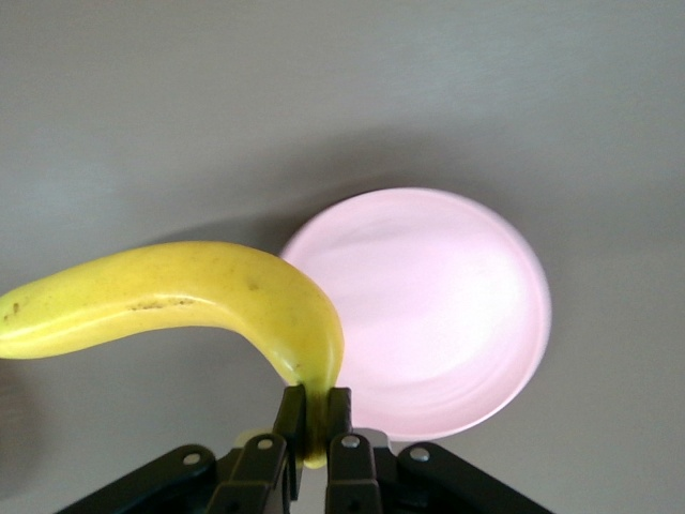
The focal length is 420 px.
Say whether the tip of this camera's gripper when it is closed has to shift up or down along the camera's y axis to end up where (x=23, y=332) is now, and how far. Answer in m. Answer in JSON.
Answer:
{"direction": "up", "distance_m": 0.028}

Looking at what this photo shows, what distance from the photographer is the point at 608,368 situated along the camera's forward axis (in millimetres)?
319

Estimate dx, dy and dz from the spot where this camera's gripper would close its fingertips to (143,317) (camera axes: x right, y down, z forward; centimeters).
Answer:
(-7.3, -3.5, 0.7)

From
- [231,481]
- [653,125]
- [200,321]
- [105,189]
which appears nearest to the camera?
[231,481]

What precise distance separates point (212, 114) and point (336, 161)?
9.4 centimetres

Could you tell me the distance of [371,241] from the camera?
0.30 m

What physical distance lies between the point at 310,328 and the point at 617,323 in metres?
0.27

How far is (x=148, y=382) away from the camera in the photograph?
14.64 inches

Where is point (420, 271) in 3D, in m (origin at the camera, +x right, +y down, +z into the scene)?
(0.055, 0.009, 0.303)

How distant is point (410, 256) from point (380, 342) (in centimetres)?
7.2

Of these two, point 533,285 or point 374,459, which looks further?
point 533,285

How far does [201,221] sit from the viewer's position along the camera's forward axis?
318mm

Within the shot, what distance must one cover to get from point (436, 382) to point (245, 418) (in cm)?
17.4

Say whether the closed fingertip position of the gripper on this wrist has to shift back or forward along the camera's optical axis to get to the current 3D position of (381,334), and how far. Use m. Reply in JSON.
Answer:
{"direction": "forward", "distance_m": 0.156}

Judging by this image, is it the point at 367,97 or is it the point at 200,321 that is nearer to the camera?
the point at 200,321

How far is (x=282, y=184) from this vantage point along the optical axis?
0.30 metres

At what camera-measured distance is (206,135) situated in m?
0.30

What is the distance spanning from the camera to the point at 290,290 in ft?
0.53

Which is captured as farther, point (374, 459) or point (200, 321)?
point (200, 321)

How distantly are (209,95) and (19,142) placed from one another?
15.8 cm

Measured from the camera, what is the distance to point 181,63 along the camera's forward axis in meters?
0.28

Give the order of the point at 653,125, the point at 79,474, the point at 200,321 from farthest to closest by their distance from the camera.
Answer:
the point at 79,474, the point at 653,125, the point at 200,321

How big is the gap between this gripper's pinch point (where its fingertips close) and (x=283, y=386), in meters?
0.20

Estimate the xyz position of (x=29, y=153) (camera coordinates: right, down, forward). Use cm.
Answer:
(-24.4, -8.1, 31.7)

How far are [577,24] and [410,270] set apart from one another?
0.19 m

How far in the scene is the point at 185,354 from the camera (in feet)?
1.17

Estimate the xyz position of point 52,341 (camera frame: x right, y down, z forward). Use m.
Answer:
(-0.126, 0.035, 0.176)
